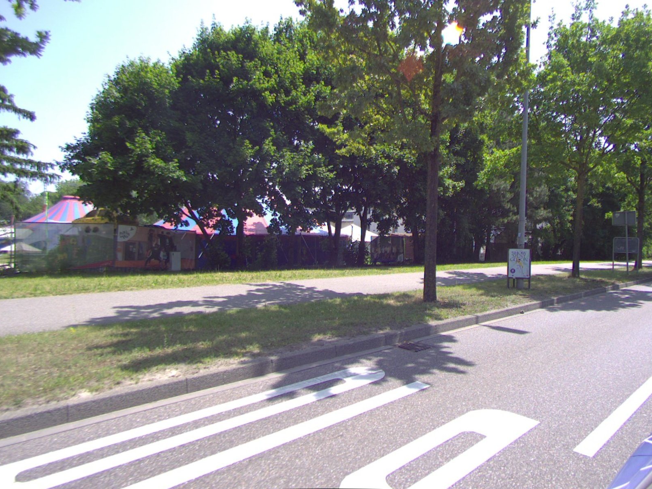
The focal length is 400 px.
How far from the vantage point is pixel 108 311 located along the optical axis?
7.09 m

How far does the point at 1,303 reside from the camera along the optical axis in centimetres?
729

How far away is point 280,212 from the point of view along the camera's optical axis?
1636 cm

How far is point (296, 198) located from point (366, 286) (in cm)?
717

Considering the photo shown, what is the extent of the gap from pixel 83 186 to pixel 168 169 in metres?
3.36

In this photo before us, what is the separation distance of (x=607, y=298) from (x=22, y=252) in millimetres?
19129

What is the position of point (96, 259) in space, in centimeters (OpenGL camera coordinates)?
(-939, -58, -1673)

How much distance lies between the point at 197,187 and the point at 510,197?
2131 cm

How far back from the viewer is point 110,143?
618 inches

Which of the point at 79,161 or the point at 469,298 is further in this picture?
the point at 79,161

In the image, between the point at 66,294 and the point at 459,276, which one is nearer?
the point at 66,294

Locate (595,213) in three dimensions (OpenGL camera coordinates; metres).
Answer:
(25.23, 2.82, -37.44)

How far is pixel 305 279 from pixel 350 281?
4.41ft

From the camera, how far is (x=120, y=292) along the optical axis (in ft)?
28.7

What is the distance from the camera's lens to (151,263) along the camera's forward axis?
18.1 meters

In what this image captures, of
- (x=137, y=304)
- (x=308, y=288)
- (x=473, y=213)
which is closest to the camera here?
(x=137, y=304)

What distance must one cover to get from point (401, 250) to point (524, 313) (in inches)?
784

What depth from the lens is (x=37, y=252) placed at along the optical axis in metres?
15.1

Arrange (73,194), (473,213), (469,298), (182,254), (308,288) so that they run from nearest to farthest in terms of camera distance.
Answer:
(469,298) < (308,288) < (73,194) < (182,254) < (473,213)

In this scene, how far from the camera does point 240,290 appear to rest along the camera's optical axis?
31.9 ft

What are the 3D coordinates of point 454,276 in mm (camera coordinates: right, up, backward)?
(4732, -1118, -14868)

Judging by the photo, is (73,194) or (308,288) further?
(73,194)

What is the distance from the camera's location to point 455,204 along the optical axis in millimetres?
29248
